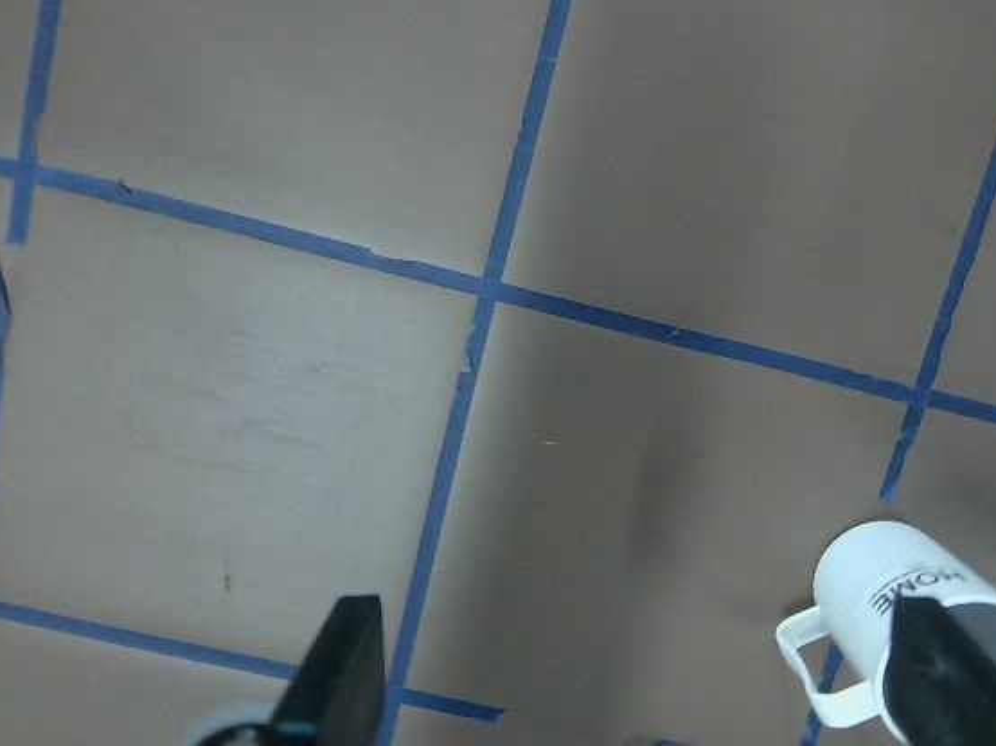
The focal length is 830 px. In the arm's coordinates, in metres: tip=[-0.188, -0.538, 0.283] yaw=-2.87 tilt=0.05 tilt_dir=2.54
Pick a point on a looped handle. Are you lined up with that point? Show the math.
Looped handle: pixel (845, 709)
Spot straight below the gripper: (570, 345)
Gap right in the picture ≈ 0.124 m
Gap up in the picture ≈ -0.160 m
Picture right, in the arm's axes = (cos(yaw), sin(yaw)) = (cos(-2.87), sin(-2.87)) = (-0.963, -0.268)
Picture up, in the arm's axes = (-sin(yaw), cos(yaw)) = (0.268, -0.963)
Move = gap right × picture right + gap up × picture up = 0.124 × (-0.963, -0.268) + (-0.160) × (0.268, -0.963) = (-0.162, 0.121) m
New position = tip + move = (-0.188, -0.538) + (-0.162, 0.121) = (-0.350, -0.417) m
Length of the move = √((-0.162)² + 0.121²) = 0.202 m
Lined up (within 0.02 m)? 0.202 ≥ 0.02, so no
